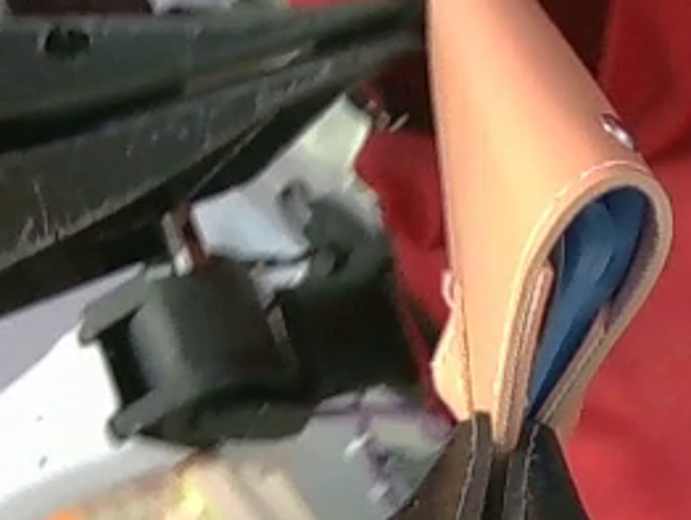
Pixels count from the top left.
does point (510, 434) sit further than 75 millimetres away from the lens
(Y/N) Y
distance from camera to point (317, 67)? 24.9 centimetres
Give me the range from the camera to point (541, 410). 13.8 centimetres
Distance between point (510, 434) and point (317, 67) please 13.8 centimetres
